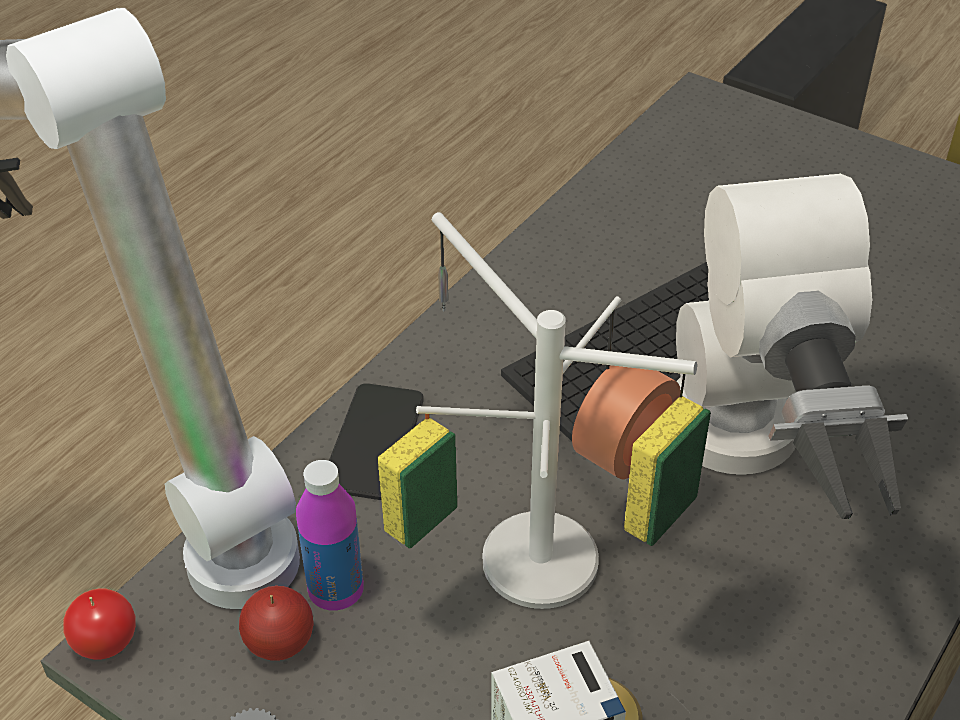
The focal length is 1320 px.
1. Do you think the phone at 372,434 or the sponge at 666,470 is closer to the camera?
The sponge
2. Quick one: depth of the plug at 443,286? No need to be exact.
1.2 m
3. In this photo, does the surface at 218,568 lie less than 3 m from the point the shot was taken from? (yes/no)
Yes
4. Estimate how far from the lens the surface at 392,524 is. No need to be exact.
1.1 m
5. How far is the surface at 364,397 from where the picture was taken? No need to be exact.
1.4 m
